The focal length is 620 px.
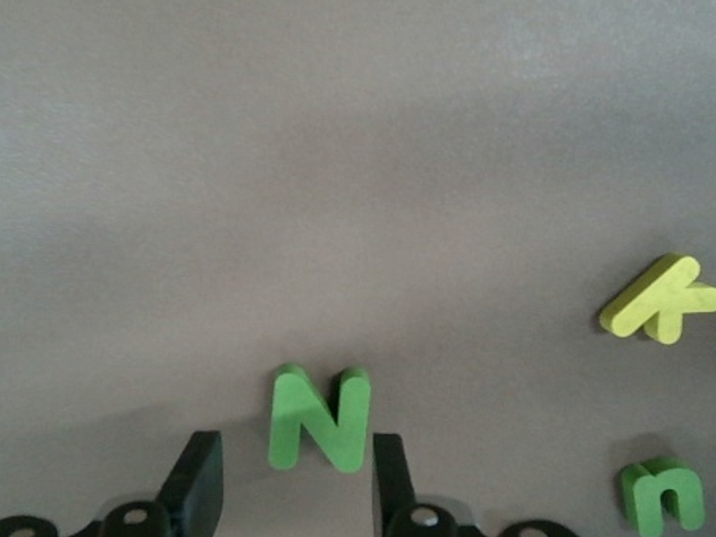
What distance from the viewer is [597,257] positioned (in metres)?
0.197

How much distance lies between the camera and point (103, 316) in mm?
184

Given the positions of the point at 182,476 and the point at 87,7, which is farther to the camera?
the point at 87,7

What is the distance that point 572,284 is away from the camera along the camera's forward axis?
0.198m

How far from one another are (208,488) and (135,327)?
0.060m

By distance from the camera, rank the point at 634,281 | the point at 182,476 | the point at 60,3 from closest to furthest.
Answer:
the point at 182,476 → the point at 60,3 → the point at 634,281

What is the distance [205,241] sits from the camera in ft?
0.600

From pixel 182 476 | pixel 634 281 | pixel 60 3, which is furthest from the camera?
pixel 634 281

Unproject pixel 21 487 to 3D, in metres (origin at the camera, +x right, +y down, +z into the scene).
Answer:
(-0.107, 0.069, 0.190)

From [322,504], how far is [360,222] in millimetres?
94

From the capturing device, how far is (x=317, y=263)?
0.617ft

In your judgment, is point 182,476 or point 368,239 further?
point 368,239

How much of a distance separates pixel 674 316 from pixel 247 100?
0.147 meters

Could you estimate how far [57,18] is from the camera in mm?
167

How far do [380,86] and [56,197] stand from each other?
0.101 meters

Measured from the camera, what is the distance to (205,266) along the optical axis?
7.26 inches

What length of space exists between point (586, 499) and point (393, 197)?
4.87 inches

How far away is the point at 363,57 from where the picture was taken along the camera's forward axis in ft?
0.584

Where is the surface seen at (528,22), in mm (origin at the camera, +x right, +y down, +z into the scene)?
(50, -73, 182)

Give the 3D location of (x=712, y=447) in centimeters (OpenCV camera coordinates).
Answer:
(12.1, 6.1, 21.5)

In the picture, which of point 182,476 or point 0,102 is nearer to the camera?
point 182,476

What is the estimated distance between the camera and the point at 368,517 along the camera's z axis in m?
0.206
